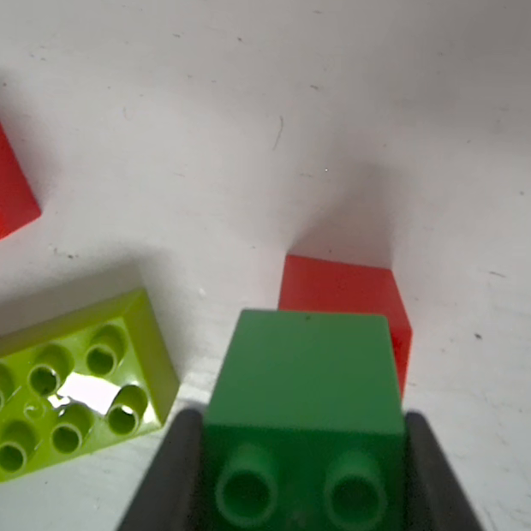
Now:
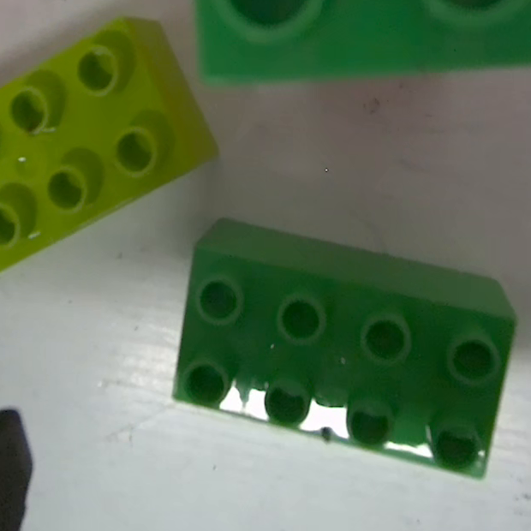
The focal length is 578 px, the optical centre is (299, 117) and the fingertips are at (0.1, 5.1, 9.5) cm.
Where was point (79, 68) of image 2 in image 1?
[87, 357]
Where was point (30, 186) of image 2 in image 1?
[36, 428]
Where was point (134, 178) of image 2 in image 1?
[118, 433]
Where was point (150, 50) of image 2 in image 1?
[138, 331]
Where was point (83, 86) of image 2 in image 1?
[89, 371]
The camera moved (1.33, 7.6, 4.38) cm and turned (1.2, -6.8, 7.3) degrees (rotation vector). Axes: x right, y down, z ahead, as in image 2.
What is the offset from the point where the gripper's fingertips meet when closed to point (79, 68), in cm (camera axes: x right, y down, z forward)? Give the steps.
Match in image 1: (87, 357)
Lens distortion: small
Corrected for the turn = (87, 357) rotated by (-1.2, 6.8, -7.3) degrees = (192, 383)
Shift in y = 383 - 68 = 315 px
Pixels from centre = 383 - 117 = 266 px
Depth = (focal length * move down - pixels from centre * move ahead) / shift = (578 * 7.6 - 266 * 4.38) / 315 = (4392.8 - 1165.08) / 315 = 3227.72 / 315 = 10.2 cm
Right of the camera = (x - centre x) * depth / focal length = (79 - 299) * 10.2 / 578 = -3.9 cm
Down from the camera = (y - centre y) * depth / focal length = (68 - 117) * 10.2 / 578 = -0.9 cm
Offset = (right, down, depth) - fingertips = (-3.9, -0.9, 10.2) - (0.1, 5.1, 9.5) = (-4.0, -6.0, 0.7) cm
Between the fingers? no
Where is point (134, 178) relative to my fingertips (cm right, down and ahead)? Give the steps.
Match in image 1: (118, 433)
Lens distortion: small, but non-square pixels can throw off triangulation
Estimated depth ~ 11.7 cm
Right of the camera = (x - centre x) * depth / focal length = (134 - 299) * 11.7 / 578 = -3.3 cm
Down from the camera = (y - centre y) * depth / focal length = (178 - 117) * 11.7 / 578 = 1.2 cm
Offset = (right, down, depth) - fingertips = (-3.3, 1.2, 11.7) - (0.1, 5.1, 9.5) = (-3.4, -3.9, 2.2) cm
Between the fingers? no
